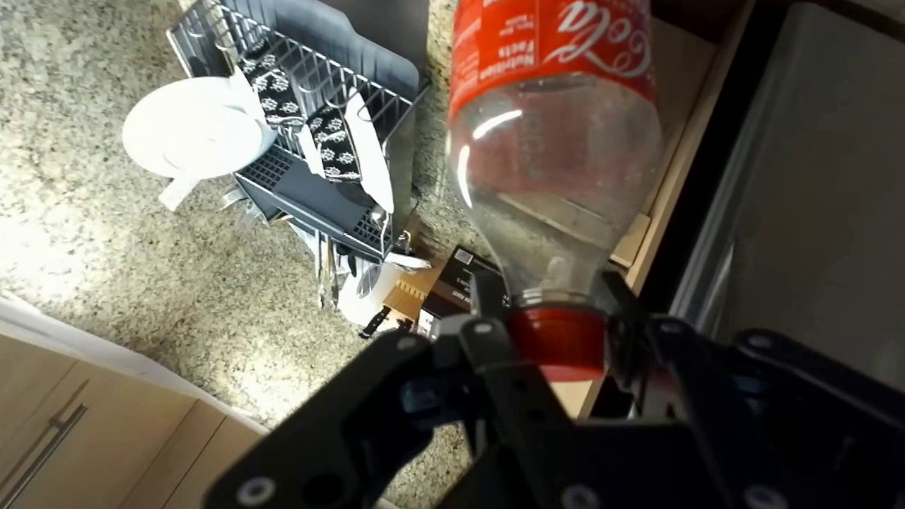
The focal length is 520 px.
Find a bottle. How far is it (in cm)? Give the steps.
Position in the image: (554, 121)
Edges: (457, 190), (649, 190)
Apparent span = 649 - 457 = 192 px
Physical span ≈ 5.8 cm
Depth = focal length · physical span / apparent span = 520 · 5.8 / 192 = 15.7 cm
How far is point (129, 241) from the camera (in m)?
1.116
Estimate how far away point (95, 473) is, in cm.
87.3
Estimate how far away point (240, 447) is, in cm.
109.2
